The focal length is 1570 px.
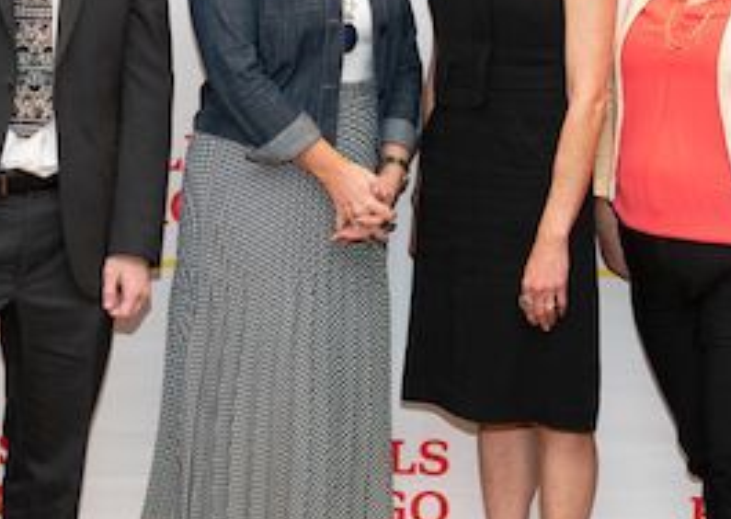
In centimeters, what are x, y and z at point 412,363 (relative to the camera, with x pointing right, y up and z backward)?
(9, -21, -313)

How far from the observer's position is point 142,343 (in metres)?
3.48

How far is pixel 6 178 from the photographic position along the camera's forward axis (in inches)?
110

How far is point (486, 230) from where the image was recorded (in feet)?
9.79

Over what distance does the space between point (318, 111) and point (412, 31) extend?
0.96ft

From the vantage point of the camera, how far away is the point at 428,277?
3.08 metres

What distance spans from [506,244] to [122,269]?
72 centimetres

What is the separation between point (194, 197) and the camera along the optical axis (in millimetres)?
2928

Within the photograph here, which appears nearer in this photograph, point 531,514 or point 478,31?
point 478,31

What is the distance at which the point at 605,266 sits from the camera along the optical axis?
133 inches

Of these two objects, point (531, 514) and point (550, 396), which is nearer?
point (550, 396)

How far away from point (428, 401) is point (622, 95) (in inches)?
27.9

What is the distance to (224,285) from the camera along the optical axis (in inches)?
114

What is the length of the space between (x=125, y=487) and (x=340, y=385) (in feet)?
2.63

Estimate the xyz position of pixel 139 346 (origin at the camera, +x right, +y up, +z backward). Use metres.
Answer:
(-0.50, -0.19, -3.48)

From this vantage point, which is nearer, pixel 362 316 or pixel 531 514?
pixel 362 316

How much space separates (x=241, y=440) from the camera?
2.91 m

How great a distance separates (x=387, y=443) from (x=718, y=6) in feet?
3.42

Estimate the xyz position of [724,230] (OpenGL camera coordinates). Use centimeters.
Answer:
(64, 5, -282)

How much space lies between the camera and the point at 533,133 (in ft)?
9.60

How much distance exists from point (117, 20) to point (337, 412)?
2.73ft
